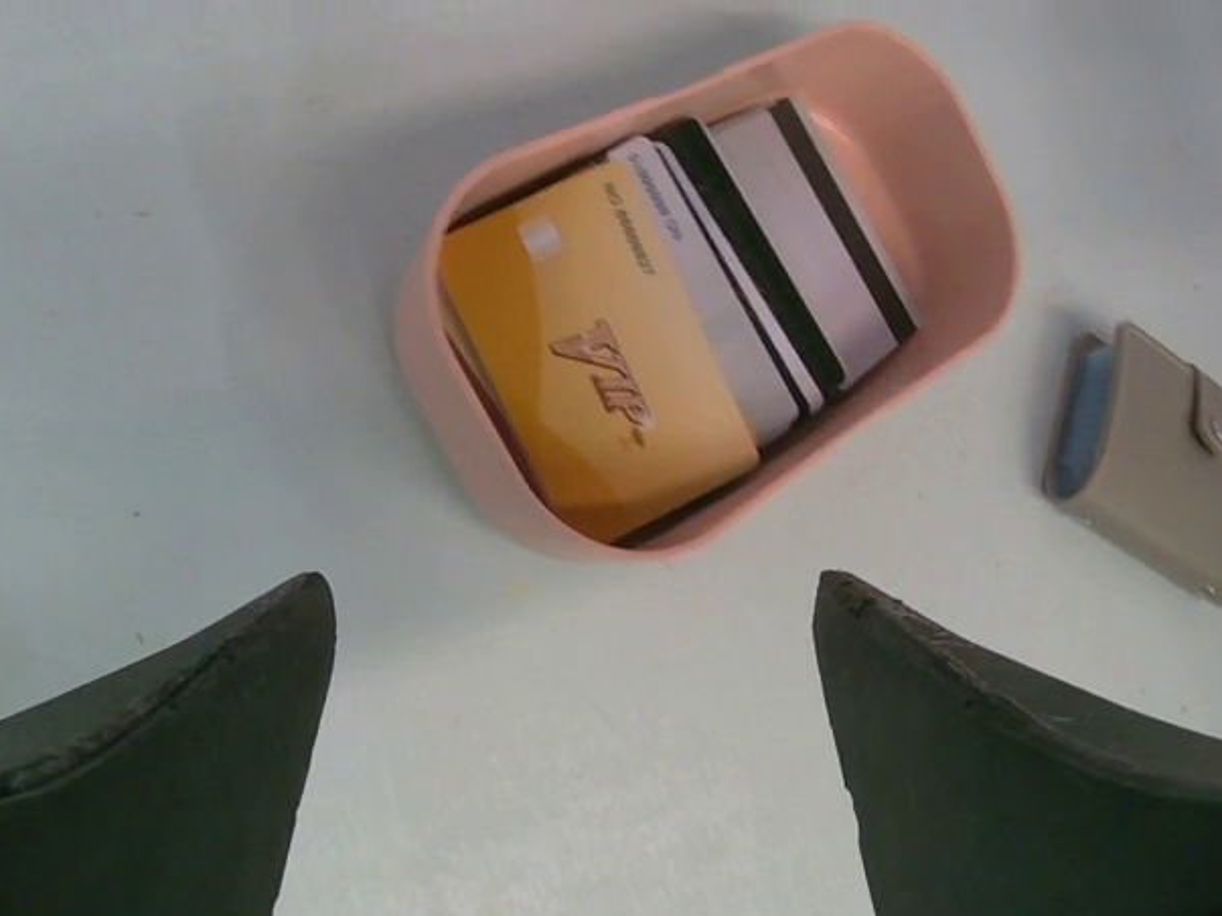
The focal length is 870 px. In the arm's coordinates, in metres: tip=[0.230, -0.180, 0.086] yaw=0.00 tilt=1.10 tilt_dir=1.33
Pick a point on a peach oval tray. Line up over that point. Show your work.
Peach oval tray: at (872, 86)
Where the gripper would land: (440, 606)
Error right in the picture ≈ 0.126 m
Error up in the picture ≈ 0.162 m
Picture right, in the arm's axes = (cos(yaw), sin(yaw)) = (cos(0.00), sin(0.00)) = (1.000, 0.000)
Picture up, in the arm's axes = (-sin(yaw), cos(yaw)) = (0.000, 1.000)
Move = error right · picture right + error up · picture up = 0.126 · (1.000, 0.000) + 0.162 · (0.000, 1.000) = (0.126, 0.162) m
Goal = tip + move = (0.230, -0.180) + (0.126, 0.162) = (0.356, -0.018) m
Distance to move = √(0.126² + 0.162²) = 0.205 m
Lined up before moving (within 0.02 m)? 0.205 ≥ 0.02, so no
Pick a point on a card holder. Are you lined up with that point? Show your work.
Card holder: at (1166, 471)
Where the gripper would land: (440, 606)
Error right in the picture ≈ 0.263 m
Error up in the picture ≈ 0.050 m
Picture right, in the arm's axes = (cos(yaw), sin(yaw)) = (cos(0.00), sin(0.00)) = (1.000, 0.000)
Picture up, in the arm's axes = (-sin(yaw), cos(yaw)) = (0.000, 1.000)
Move = error right · picture right + error up · picture up = 0.263 · (1.000, 0.000) + 0.050 · (0.000, 1.000) = (0.263, 0.050) m
Goal = tip + move = (0.230, -0.180) + (0.263, 0.050) = (0.493, -0.130) m
Distance to move = √(0.263² + 0.050²) = 0.268 m
Lined up (within 0.02 m)? 0.268 ≥ 0.02, so no
